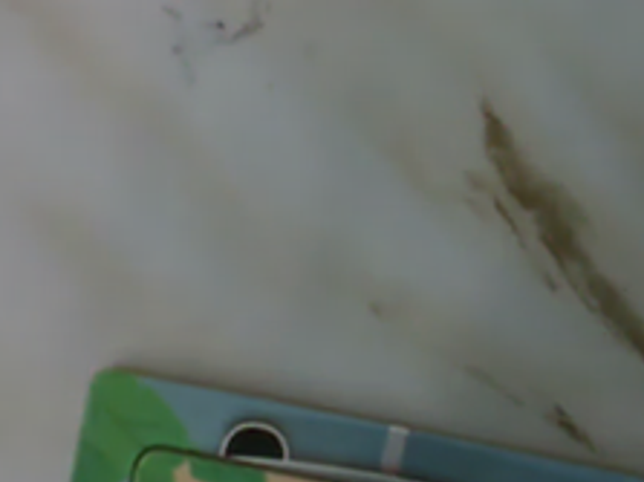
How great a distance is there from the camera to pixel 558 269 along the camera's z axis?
26.3 cm

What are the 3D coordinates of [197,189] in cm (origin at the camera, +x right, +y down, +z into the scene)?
(-2.5, -1.1, 27.4)

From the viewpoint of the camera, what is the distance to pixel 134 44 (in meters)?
0.28

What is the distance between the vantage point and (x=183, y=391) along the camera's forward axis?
10.70 inches

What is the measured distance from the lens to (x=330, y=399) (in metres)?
0.27

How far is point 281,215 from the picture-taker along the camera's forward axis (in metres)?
0.27

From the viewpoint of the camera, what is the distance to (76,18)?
27.6cm

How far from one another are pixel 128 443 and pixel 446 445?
64 mm

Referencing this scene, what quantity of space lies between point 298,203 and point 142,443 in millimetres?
57

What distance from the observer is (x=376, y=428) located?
0.27 metres

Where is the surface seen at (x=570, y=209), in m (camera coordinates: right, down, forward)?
(0.050, -0.006, 0.262)

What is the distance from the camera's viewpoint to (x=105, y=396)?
275 mm

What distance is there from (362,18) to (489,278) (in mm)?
59

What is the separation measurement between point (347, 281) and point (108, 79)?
0.07 meters

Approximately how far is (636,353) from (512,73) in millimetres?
63

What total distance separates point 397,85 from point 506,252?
41 millimetres

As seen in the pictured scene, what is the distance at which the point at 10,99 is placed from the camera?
279 millimetres

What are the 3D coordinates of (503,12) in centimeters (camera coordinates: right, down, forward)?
(3.7, -4.7, 26.3)
